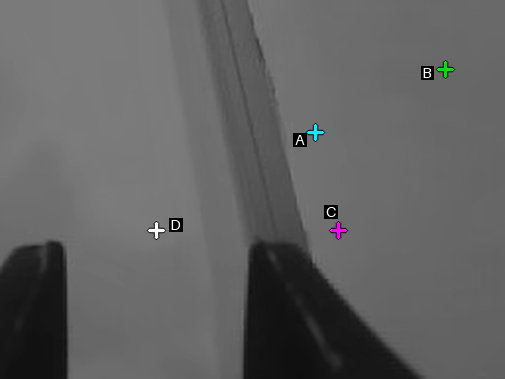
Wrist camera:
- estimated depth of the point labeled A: 392 mm
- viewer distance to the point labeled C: 372 mm
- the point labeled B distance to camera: 412 mm
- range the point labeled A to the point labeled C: 43 mm
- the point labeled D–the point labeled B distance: 140 mm
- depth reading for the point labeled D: 368 mm
